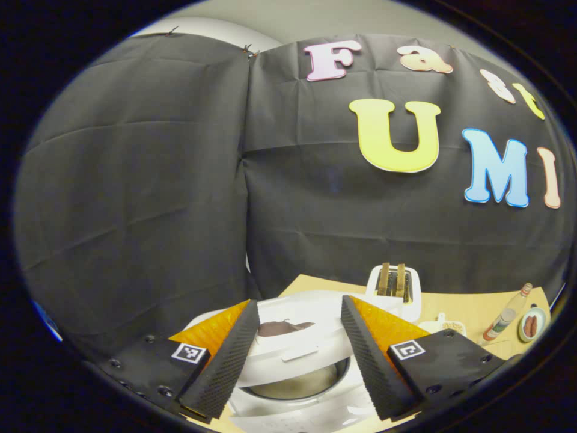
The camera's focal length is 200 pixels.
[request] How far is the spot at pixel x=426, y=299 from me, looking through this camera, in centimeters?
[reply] 48.8 centimeters.
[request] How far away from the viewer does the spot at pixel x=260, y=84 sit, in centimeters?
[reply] 73.9 centimeters.
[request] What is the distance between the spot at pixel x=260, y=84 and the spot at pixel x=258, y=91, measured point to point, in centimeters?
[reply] 4.7 centimeters.
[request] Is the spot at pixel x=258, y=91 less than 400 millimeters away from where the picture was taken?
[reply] No.
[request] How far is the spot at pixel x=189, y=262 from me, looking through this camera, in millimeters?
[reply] 699 millimeters.
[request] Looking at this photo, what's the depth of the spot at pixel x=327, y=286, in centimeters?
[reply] 69.9 centimeters.
